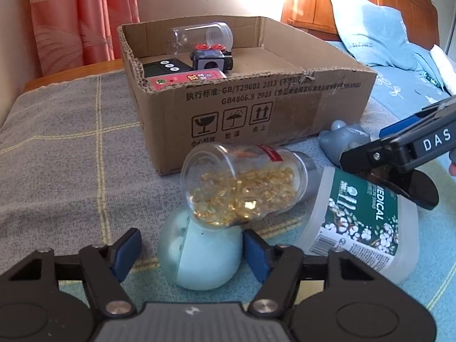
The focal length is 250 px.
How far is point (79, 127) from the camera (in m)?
0.240
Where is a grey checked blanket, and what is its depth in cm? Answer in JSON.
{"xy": [59, 157], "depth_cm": 20.7}
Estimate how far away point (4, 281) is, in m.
0.060
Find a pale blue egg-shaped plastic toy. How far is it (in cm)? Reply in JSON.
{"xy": [203, 254], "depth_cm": 12.4}
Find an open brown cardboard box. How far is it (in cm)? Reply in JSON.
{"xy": [262, 106], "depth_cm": 18.2}
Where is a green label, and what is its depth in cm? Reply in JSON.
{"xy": [370, 217], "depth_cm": 12.3}
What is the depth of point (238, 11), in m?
0.960
